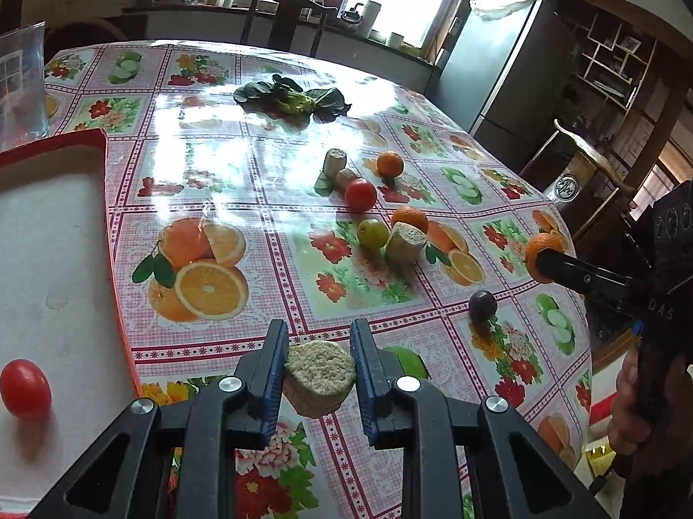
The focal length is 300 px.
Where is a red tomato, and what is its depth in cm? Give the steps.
Pixel: (360, 195)
Edge pixels: (352, 180), (369, 209)
Span in pixels = √((369 − 352)² + (209 − 180)²) = 34 px
Actual span ≈ 3.2 cm
Depth = focal length × actual span / span in pixels = 300 × 3.2 / 34 = 28.2 cm
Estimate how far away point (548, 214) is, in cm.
39.9
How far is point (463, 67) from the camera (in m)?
1.360
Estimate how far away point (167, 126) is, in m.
0.296
